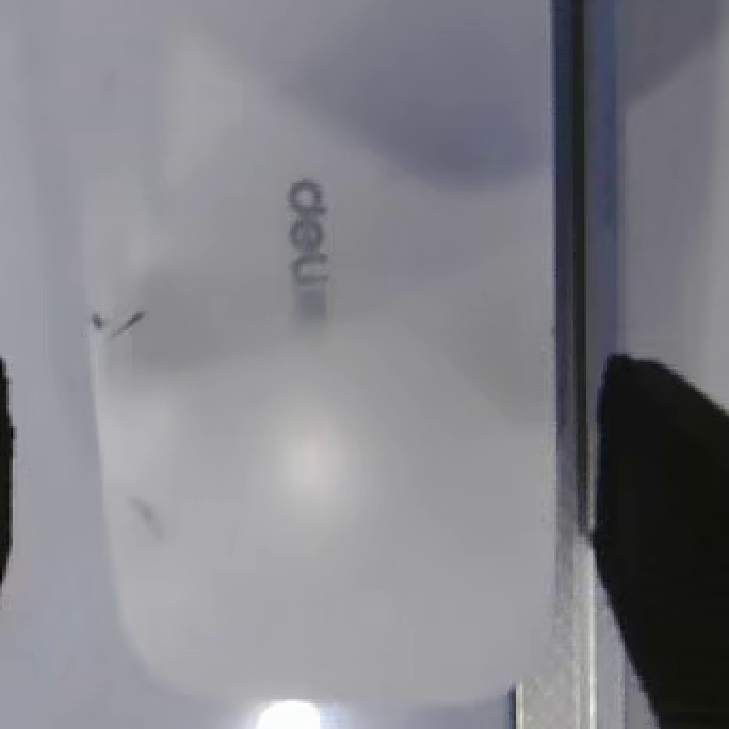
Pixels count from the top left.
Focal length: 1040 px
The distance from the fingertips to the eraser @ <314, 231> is 0.03 meters.
